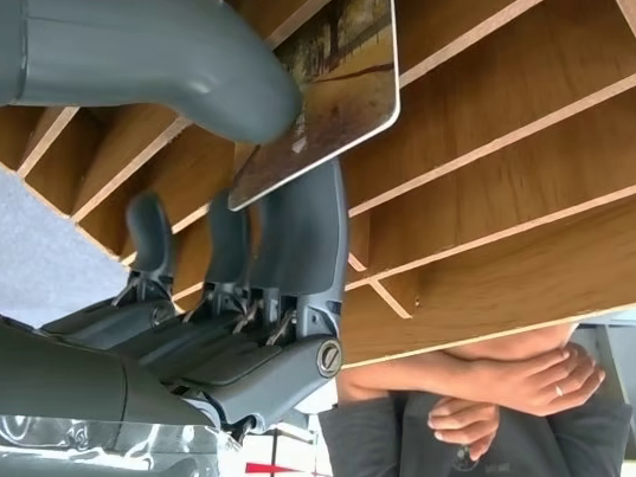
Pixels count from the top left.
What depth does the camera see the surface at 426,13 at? Depth: 11.5 cm.
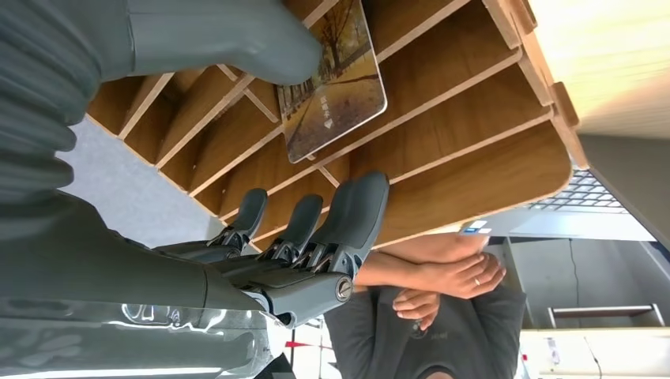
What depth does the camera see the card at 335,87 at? Depth: 12.3 cm.
